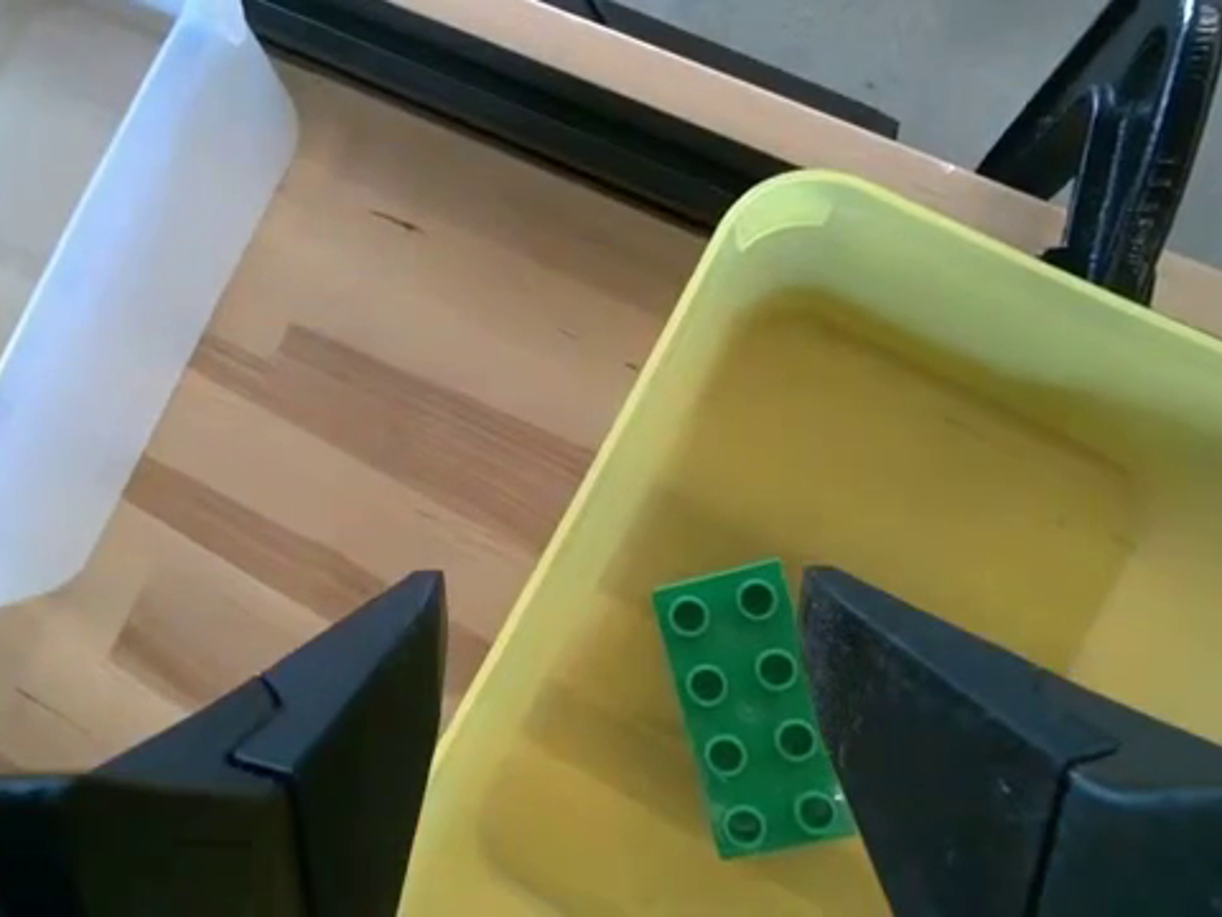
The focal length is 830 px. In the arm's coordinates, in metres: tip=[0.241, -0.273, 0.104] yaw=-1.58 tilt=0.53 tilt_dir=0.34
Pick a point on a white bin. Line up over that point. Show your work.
White bin: pixel (8, 156)
Where the gripper would land: (668, 589)
Gap right in the picture ≈ -0.207 m
Gap up in the picture ≈ 0.134 m
Picture right, in the arm's axes = (cos(yaw), sin(yaw)) = (cos(-1.58), sin(-1.58)) = (-0.009, -1.000)
Picture up, in the arm's axes = (-sin(yaw), cos(yaw)) = (1.000, -0.009)
Move = gap right × picture right + gap up × picture up = -0.207 × (-0.009, -1.000) + 0.134 × (1.000, -0.009) = (0.136, 0.206) m
Target = tip + move = (0.241, -0.273) + (0.136, 0.206) = (0.377, -0.067) m
Distance to move = √(0.136² + 0.206²) = 0.247 m
Lined up to begin with (within 0.02 m)? 0.247 ≥ 0.02, so no
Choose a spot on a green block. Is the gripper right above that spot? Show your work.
Green block: pixel (726, 612)
Where the gripper would land: (668, 589)
Gap right in the picture ≈ 0.013 m
Gap up in the picture ≈ -0.005 m
Picture right, in the arm's axes = (cos(yaw), sin(yaw)) = (cos(-1.58), sin(-1.58)) = (-0.009, -1.000)
Picture up, in the arm's axes = (-sin(yaw), cos(yaw)) = (1.000, -0.009)
Move = gap right × picture right + gap up × picture up = 0.013 × (-0.009, -1.000) + (-0.005) × (1.000, -0.009) = (-0.005, -0.013) m
Target = tip + move = (0.241, -0.273) + (-0.005, -0.013) = (0.236, -0.286) m
Distance to move = √((-0.005)² + (-0.013)²) = 0.014 m
Lined up (within 0.02 m)? 0.014 < 0.02, so yes
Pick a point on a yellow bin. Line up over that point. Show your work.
Yellow bin: pixel (920, 416)
Where the gripper would land: (668, 589)
Gap right in the picture ≈ 0.063 m
Gap up in the picture ≈ 0.043 m
Picture right, in the arm's axes = (cos(yaw), sin(yaw)) = (cos(-1.58), sin(-1.58)) = (-0.009, -1.000)
Picture up, in the arm's axes = (-sin(yaw), cos(yaw)) = (1.000, -0.009)
Move = gap right × picture right + gap up × picture up = 0.063 × (-0.009, -1.000) + 0.043 × (1.000, -0.009) = (0.042, -0.063) m
Target = tip + move = (0.241, -0.273) + (0.042, -0.063) = (0.283, -0.336) m
Distance to move = √(0.042² + (-0.063)²) = 0.076 m
Lined up to begin with (within 0.02 m)? 0.076 ≥ 0.02, so no
